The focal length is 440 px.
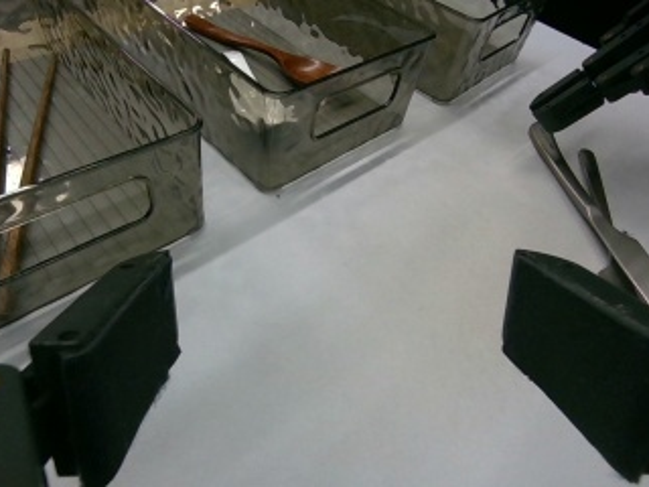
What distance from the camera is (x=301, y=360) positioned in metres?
0.225

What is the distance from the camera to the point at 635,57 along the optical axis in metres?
0.295

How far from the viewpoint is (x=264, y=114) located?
250 mm

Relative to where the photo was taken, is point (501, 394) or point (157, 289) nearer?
point (157, 289)

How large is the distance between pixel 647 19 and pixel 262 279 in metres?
0.308

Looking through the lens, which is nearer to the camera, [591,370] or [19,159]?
[591,370]

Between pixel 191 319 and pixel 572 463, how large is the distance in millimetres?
201

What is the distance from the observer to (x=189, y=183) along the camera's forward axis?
0.764ft

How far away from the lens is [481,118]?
1.298ft

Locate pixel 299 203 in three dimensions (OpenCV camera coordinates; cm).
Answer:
(-1.7, -2.6, 29.5)

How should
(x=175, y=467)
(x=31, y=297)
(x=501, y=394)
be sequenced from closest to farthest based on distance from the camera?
(x=175, y=467)
(x=31, y=297)
(x=501, y=394)

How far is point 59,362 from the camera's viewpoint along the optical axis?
6.2 cm

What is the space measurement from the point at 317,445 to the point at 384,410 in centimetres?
3.7

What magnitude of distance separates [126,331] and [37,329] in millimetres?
177

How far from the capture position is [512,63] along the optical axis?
1.542 ft

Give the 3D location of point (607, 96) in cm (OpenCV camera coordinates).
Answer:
(19.8, -10.3, 31.5)

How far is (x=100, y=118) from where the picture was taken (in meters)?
0.314
